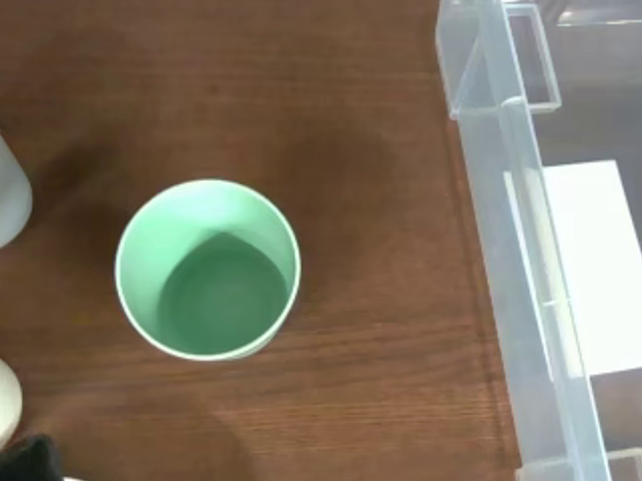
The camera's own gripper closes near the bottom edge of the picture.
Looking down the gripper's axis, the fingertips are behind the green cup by 23.6 centimeters.
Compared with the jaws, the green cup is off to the left.
